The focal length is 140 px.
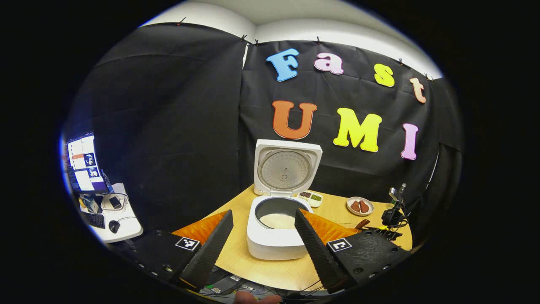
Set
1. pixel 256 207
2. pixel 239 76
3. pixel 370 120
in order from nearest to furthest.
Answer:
1. pixel 256 207
2. pixel 370 120
3. pixel 239 76

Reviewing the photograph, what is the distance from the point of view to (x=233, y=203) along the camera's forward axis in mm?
580

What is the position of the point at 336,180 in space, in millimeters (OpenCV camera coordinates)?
(455, 201, 812)

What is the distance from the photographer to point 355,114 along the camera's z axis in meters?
0.709

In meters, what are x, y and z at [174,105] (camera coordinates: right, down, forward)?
(-0.503, -0.291, 0.538)

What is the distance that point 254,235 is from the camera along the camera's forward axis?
25.8 centimetres

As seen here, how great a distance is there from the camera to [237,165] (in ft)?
3.346

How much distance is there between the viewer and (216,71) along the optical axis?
2.205 ft

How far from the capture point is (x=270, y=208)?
49.6cm

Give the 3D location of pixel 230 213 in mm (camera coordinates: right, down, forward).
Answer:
(-45, 77, 135)

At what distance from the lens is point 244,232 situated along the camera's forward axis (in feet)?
1.335

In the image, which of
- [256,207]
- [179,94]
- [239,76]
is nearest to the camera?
[256,207]

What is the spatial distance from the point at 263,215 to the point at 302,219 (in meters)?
0.412

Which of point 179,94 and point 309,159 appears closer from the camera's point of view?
point 309,159

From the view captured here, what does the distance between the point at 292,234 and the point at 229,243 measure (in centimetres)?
23.7

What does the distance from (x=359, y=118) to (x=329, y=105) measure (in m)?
0.224

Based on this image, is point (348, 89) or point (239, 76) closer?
point (348, 89)

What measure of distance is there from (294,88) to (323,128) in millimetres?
372

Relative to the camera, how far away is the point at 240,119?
3.148ft

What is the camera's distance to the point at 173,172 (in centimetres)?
61.1

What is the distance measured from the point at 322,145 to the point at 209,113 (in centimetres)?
75.1

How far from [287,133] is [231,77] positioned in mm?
614

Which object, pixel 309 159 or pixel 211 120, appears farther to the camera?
pixel 211 120
